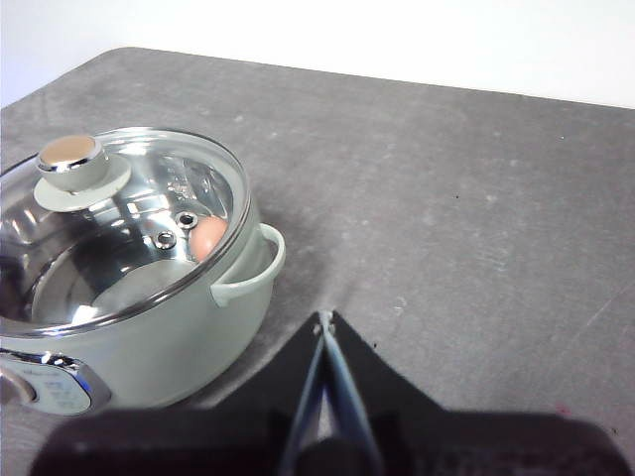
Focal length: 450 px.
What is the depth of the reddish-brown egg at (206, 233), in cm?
45.0
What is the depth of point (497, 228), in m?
0.51
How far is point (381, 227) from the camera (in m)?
0.52
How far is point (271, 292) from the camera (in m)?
0.42
